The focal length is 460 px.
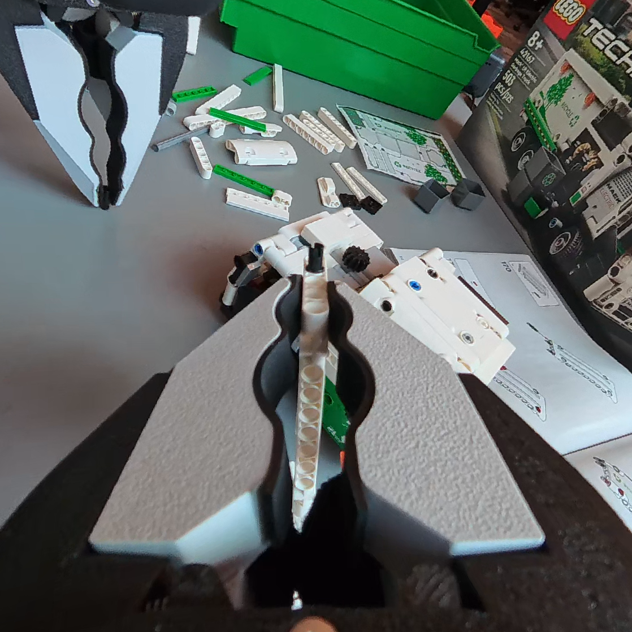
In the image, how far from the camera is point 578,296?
1.410ft

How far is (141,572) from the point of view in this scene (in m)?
0.060

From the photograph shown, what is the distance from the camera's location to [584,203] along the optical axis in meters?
0.425

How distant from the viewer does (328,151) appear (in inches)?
16.93

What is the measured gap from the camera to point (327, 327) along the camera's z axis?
127mm

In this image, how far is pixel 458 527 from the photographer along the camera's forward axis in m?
0.064

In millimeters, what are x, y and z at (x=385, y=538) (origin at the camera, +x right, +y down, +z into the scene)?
(11, 34, 68)

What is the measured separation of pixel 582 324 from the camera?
42.5 centimetres

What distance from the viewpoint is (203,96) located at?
41.1cm

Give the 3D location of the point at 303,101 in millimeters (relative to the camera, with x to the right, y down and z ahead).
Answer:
(-11, -219, 480)

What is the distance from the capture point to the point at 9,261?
24.5 centimetres
